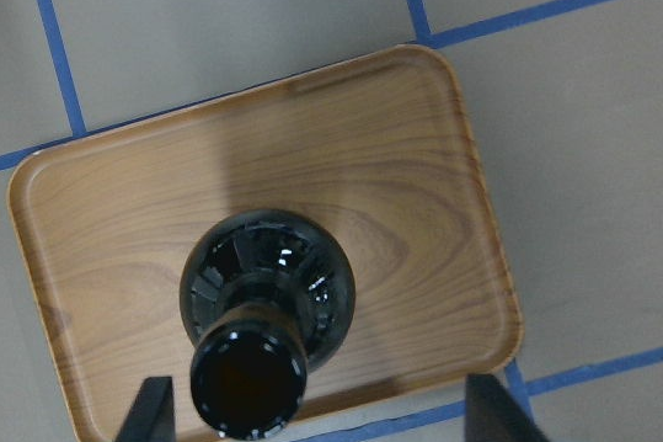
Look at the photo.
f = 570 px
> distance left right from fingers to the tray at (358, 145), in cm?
4.7cm to the right.
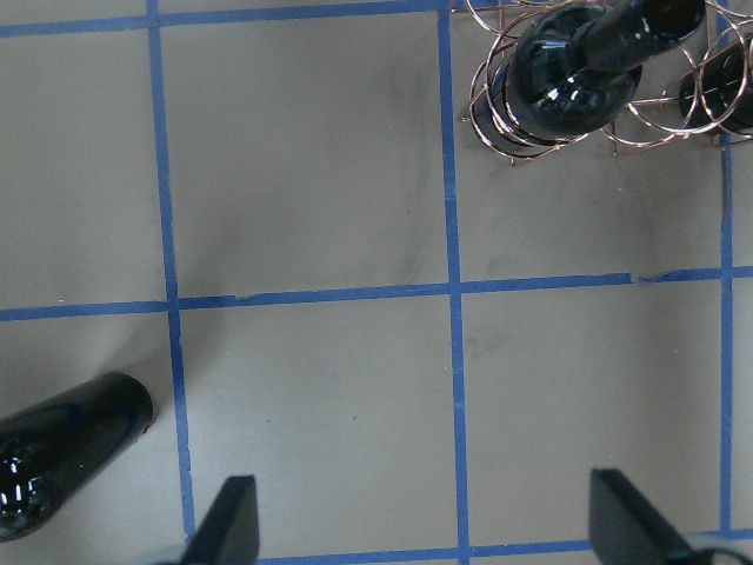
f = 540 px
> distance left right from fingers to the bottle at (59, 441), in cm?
21.5cm to the left.
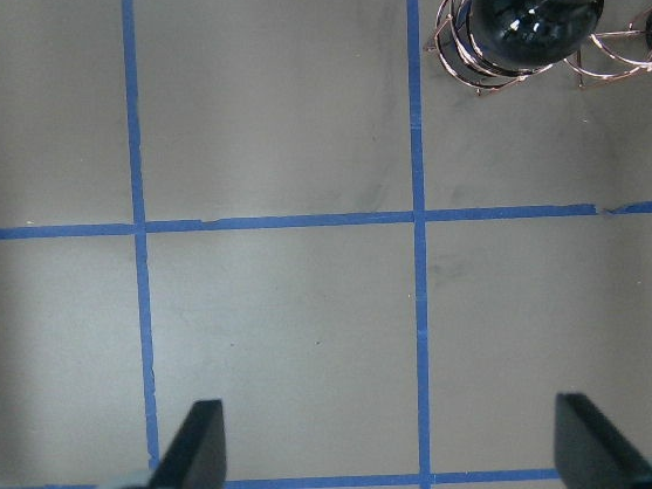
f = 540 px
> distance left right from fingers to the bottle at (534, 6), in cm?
8.6cm to the right.
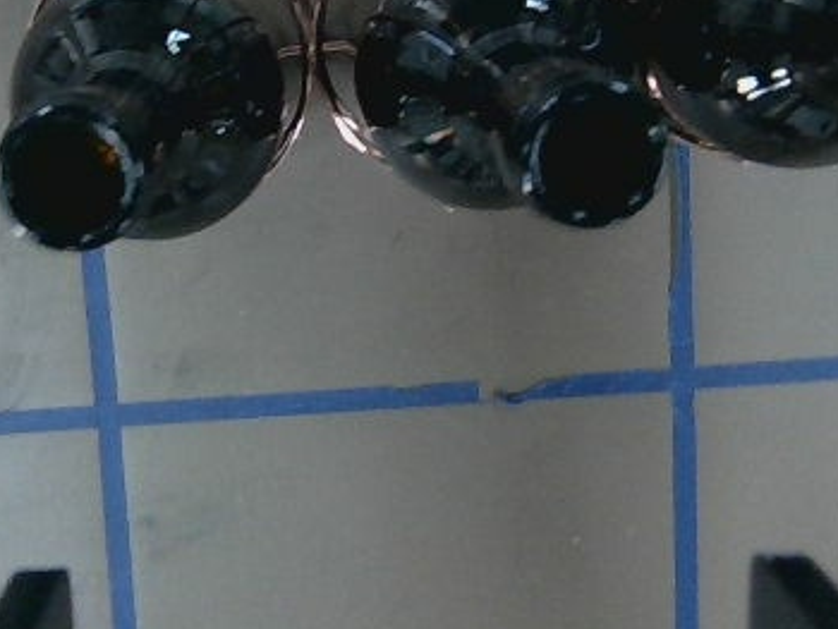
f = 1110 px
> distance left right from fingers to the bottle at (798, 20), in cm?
10.0cm to the right.
